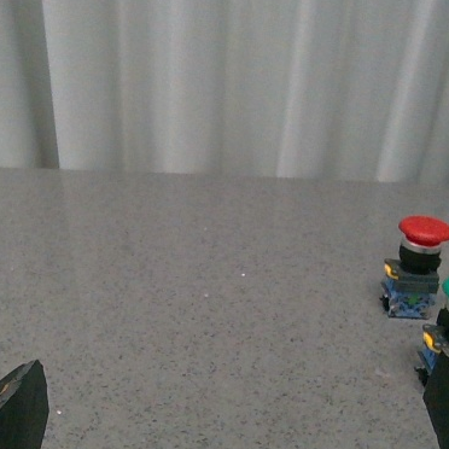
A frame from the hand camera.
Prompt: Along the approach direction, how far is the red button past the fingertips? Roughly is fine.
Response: 24 centimetres

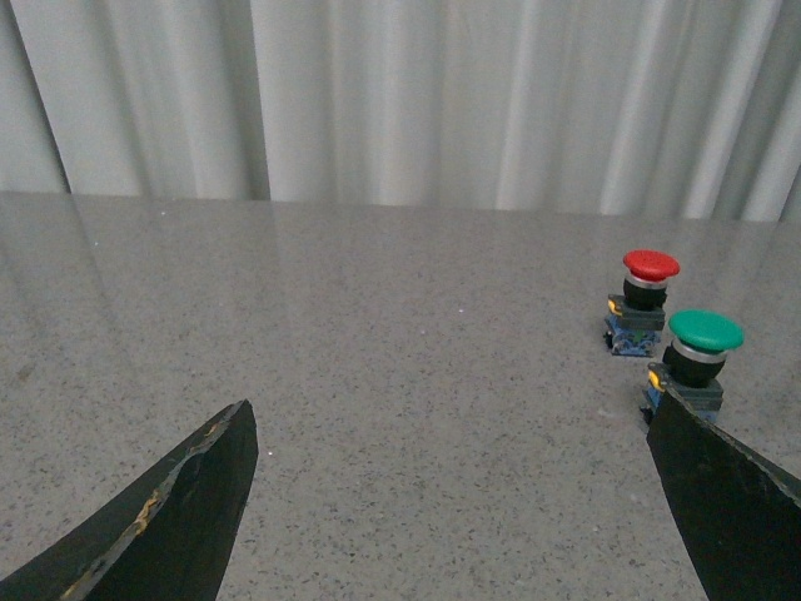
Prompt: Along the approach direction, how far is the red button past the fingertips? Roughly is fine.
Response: 24 centimetres

